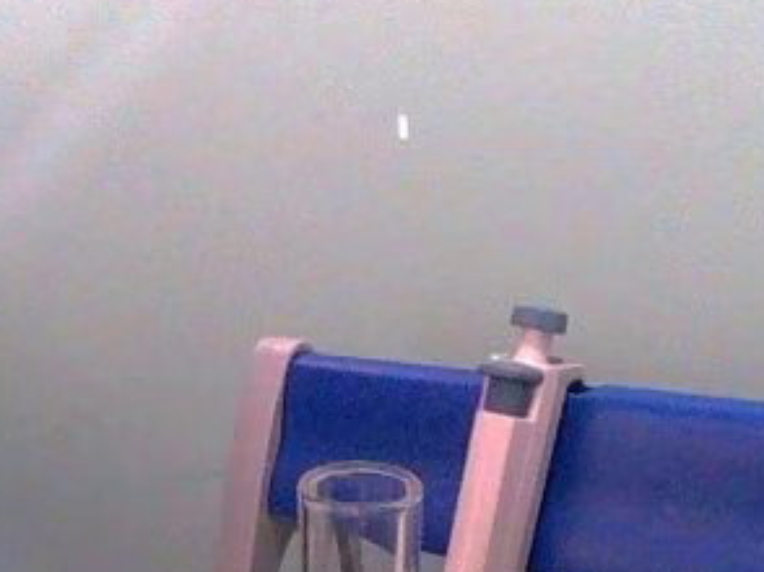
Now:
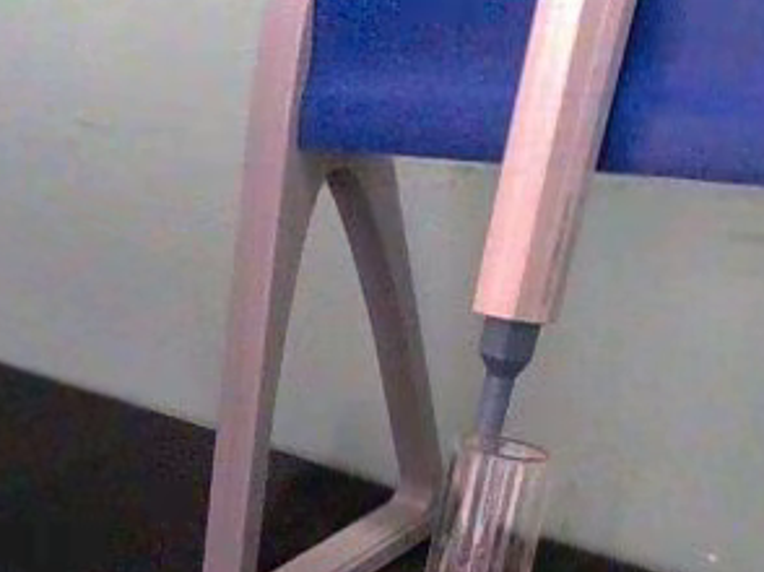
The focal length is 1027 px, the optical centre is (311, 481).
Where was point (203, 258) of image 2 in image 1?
[184, 547]
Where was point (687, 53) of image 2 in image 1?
[596, 491]
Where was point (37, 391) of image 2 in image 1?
out of view
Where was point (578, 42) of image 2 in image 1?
[503, 487]
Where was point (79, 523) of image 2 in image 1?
out of view
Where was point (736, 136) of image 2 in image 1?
[639, 566]
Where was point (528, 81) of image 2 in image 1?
[463, 515]
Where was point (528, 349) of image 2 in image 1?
out of view
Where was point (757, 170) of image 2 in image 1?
out of view
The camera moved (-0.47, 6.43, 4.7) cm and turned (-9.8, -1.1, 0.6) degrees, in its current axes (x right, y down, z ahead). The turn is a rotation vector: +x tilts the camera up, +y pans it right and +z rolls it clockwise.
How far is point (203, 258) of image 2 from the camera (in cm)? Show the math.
Same point in image 1: (184, 547)
Lens distortion: small
Without the rotation = (184, 547) rotated by (9.8, 1.1, -0.6) degrees = (203, 372)
Parallax in y = 372 - 258 = 114 px
Pixels from centre = 372 - 481 = -109 px
Depth = (focal length · move down - pixels from centre · move ahead) / parallax = (1027 · 6.43 - (-109) · 4.7) / 114 = (6603.61 - (-512.3)) / 114 = 7115.91 / 114 = 62.4 cm
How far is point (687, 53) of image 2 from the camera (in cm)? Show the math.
Same point in image 1: (596, 491)
Lens distortion: small
Without the rotation = (596, 491) rotated by (9.8, 1.1, -0.6) degrees = (621, 310)
Parallax in y = 310 - 53 = 257 px
Pixels from centre = 310 - 481 = -171 px
Depth = (focal length · move down - pixels from centre · move ahead) / parallax = (1027 · 6.43 - (-171) · 4.7) / 257 = (6603.61 - (-803.7)) / 257 = 7407.31 / 257 = 28.8 cm
